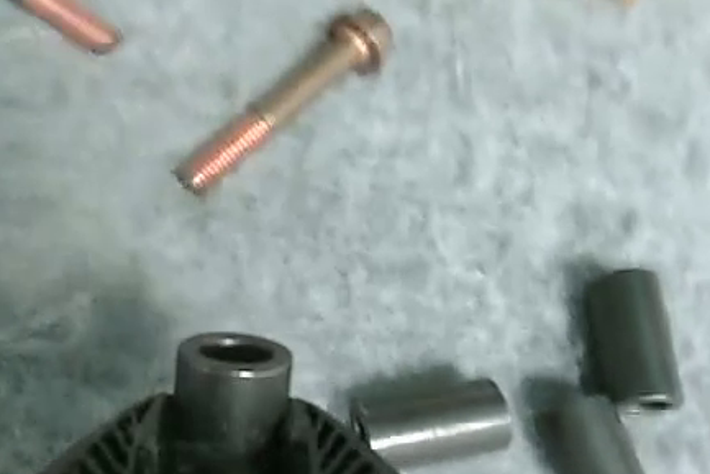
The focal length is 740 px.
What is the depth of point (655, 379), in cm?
17.6
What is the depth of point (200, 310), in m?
0.19
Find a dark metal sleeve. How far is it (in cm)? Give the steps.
Pixel: (633, 360)
Edge pixels: (618, 273), (643, 408)
Size in the image = √((643 − 618)² + (408 − 273)²) = 137 px
Actual size ≈ 3.4 cm
Distance = focal length × actual size ÷ size in the image = 740 × 3.4 ÷ 137 = 18.4 cm
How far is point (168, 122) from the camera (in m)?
0.21
